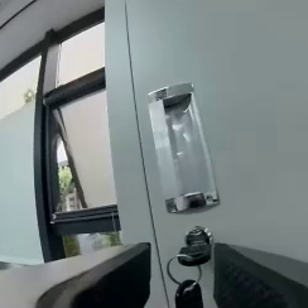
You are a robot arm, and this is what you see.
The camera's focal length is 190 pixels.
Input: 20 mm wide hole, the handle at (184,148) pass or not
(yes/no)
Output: no
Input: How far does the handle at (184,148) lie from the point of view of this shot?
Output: 15.3 cm
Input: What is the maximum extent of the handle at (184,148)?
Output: 10.8 cm
